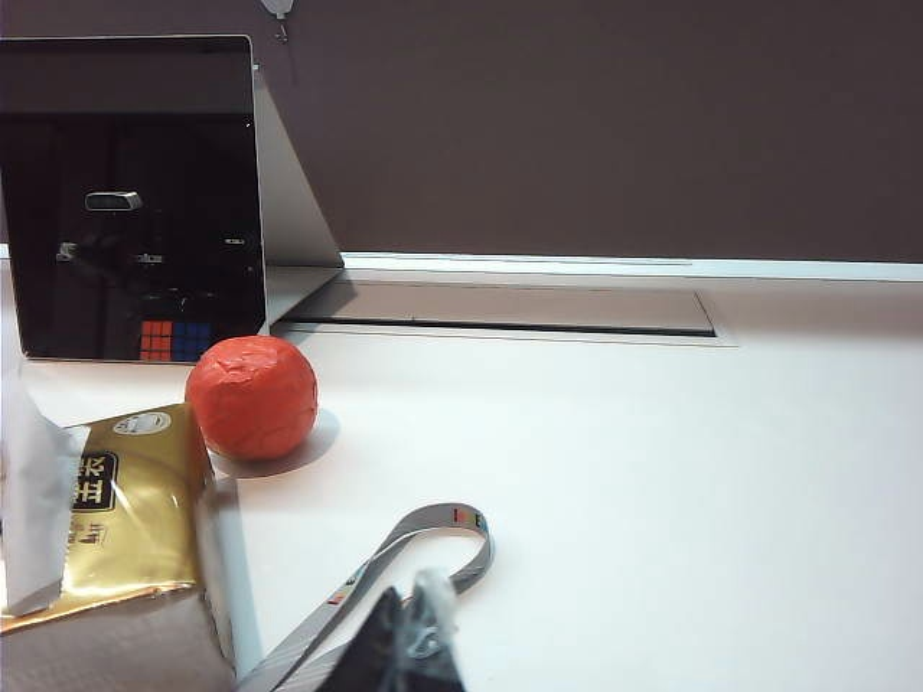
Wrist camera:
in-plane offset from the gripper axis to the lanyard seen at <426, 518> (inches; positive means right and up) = (-1, -7)
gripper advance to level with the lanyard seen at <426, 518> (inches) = 7
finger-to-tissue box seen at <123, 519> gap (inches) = 8
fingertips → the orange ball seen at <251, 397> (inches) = 11
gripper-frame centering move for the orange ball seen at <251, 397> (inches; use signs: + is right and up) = (-4, -5)
